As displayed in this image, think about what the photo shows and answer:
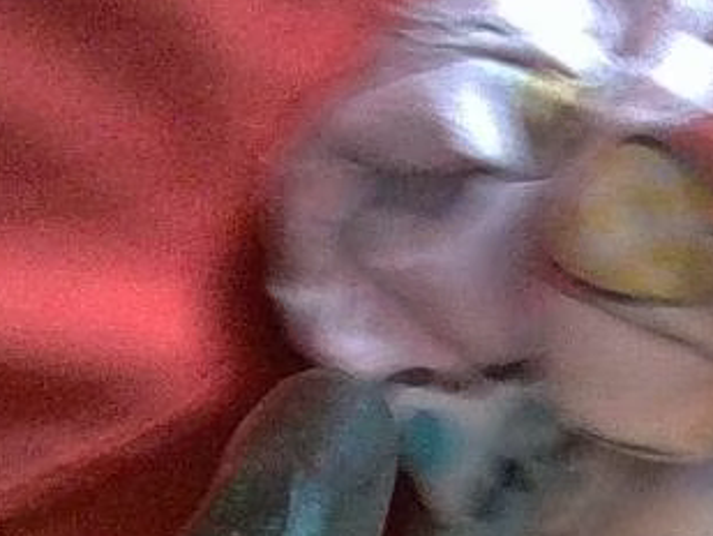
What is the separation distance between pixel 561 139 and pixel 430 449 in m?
0.124

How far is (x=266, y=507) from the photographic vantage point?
7.2cm

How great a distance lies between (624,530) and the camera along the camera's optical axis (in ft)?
1.055

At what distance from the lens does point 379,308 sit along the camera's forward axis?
353 millimetres

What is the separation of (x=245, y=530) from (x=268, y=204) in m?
0.300

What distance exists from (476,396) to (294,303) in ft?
0.249

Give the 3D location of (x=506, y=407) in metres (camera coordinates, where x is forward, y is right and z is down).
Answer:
(0.343, 0.056, 0.052)

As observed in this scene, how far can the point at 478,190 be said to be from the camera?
0.355 metres

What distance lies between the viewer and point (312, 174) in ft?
1.206

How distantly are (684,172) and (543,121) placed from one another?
6.4cm

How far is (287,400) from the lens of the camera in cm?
9.5

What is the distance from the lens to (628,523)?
32.0 cm

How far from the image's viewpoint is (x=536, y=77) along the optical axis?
367 mm

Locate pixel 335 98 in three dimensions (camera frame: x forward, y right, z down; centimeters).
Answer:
(36.9, -0.7, -6.3)

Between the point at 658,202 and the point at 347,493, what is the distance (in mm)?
259

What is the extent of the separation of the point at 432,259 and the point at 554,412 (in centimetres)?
7.4

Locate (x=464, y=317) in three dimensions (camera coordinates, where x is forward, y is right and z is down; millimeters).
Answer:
(346, 40, 19)

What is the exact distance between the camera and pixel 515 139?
356mm
